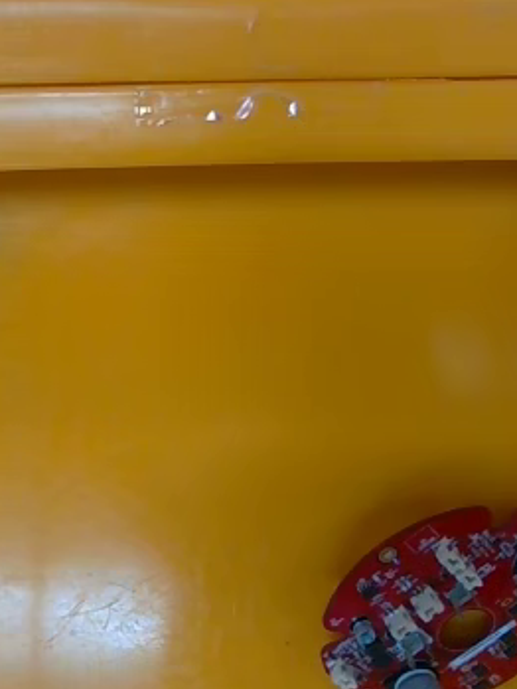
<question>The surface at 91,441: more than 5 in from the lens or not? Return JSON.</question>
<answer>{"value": true}</answer>
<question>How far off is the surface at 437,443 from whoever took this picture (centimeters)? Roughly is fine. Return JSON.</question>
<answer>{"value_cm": 25}</answer>
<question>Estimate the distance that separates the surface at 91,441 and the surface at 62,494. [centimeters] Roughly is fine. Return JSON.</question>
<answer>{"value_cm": 2}</answer>
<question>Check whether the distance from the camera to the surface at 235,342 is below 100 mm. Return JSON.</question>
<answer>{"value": false}</answer>
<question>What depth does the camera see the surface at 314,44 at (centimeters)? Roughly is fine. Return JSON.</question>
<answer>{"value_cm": 15}</answer>
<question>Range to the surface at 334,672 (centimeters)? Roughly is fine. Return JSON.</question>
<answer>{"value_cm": 20}</answer>
